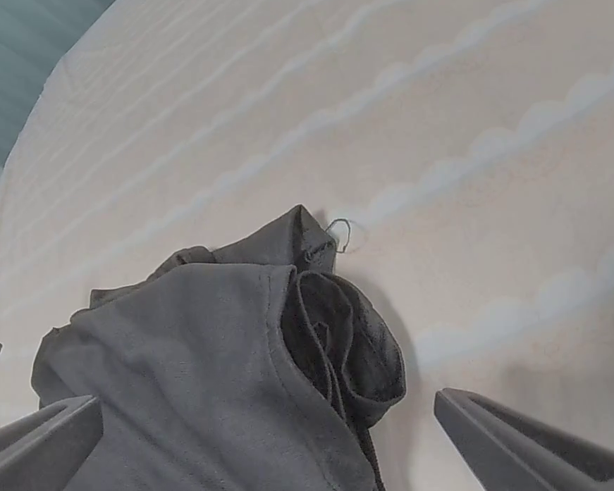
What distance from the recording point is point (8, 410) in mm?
347

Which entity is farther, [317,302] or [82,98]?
[82,98]

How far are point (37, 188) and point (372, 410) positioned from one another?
71.7cm

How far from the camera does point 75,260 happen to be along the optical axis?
371 mm

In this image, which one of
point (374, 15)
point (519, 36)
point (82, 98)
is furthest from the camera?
point (82, 98)

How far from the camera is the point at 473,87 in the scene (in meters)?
0.185

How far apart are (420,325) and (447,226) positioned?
0.157 feet

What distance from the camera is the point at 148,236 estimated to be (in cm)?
30.3

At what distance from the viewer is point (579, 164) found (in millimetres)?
144

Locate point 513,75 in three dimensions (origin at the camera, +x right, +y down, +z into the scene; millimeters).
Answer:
(114, -89, 174)

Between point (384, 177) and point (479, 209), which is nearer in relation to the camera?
point (479, 209)

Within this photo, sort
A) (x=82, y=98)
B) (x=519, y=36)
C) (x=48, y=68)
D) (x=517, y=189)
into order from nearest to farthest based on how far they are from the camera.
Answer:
1. (x=517, y=189)
2. (x=519, y=36)
3. (x=82, y=98)
4. (x=48, y=68)

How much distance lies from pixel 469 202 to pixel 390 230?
0.134 feet

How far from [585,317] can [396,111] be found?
146mm

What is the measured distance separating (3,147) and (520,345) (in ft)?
9.068

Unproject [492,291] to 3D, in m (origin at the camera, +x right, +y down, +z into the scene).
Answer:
(0.079, 0.020, 0.149)

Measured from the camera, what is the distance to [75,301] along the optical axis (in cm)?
33.8

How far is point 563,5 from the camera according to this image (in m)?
0.167

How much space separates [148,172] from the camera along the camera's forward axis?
345 mm

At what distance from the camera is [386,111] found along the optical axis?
0.694 ft

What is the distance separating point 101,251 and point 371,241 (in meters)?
0.289

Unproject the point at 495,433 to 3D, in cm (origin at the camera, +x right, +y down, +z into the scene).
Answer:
(4.1, 4.0, 7.0)

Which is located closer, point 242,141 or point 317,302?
point 317,302
